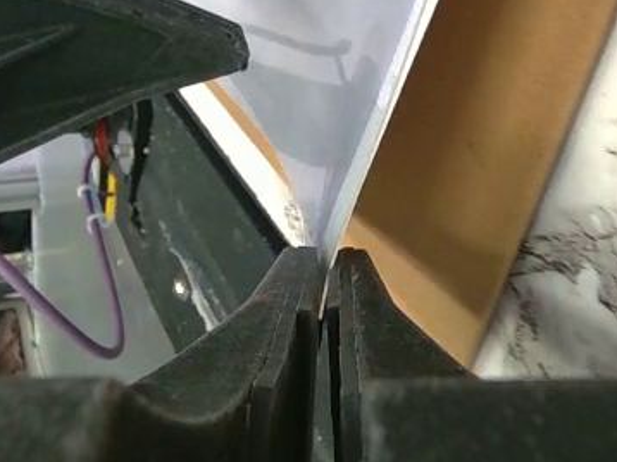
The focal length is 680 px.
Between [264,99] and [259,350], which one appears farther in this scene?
[264,99]

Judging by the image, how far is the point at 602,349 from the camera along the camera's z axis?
0.134 m

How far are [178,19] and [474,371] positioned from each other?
10.9cm

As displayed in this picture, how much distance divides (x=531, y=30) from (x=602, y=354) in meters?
0.067

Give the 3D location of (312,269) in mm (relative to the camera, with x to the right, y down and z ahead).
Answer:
(1, 7, 128)

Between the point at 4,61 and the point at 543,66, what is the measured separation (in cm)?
11.6

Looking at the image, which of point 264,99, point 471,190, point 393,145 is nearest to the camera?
point 471,190

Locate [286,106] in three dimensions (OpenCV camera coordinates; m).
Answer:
(-0.007, -0.044, 0.235)

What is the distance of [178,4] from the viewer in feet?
0.501

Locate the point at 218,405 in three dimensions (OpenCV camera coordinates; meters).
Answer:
(-0.009, 0.017, 0.070)

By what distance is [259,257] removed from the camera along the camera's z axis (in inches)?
11.11

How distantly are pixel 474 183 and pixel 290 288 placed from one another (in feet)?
0.194

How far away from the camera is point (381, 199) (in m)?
0.189

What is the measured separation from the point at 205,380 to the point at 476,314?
95 millimetres

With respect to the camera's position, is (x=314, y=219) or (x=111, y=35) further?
(x=314, y=219)

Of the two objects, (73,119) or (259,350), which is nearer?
(259,350)

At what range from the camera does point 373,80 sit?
7.36 inches

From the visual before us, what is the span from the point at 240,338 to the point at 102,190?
0.423m

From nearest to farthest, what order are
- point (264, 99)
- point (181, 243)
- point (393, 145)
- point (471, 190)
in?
point (471, 190)
point (393, 145)
point (264, 99)
point (181, 243)

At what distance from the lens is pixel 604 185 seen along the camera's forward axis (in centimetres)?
12.7

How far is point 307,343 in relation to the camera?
11.5cm

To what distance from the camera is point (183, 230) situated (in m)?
0.356

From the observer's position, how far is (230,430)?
6.3cm
